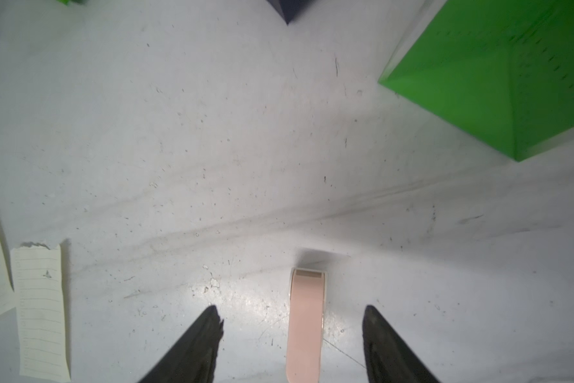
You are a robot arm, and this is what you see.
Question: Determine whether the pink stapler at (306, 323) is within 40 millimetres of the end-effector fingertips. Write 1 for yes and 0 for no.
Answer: 0

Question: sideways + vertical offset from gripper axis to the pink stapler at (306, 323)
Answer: right 10 millimetres / down 52 millimetres

